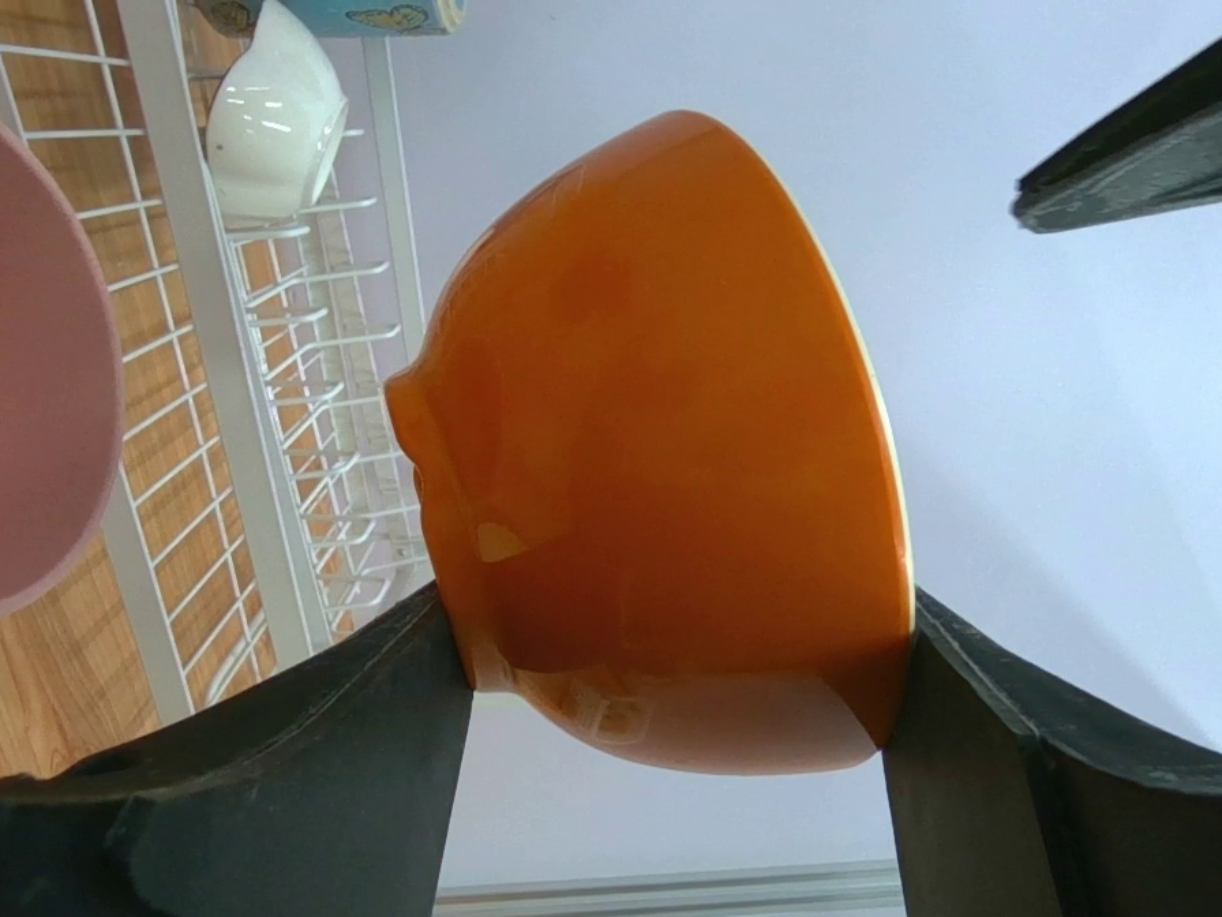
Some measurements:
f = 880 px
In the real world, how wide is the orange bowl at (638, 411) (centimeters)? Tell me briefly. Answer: 6.3 cm
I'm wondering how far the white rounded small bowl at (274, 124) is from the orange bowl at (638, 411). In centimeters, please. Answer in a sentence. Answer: They're about 32.4 cm apart.
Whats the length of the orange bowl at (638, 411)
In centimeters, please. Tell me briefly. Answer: 9.0 cm or so.
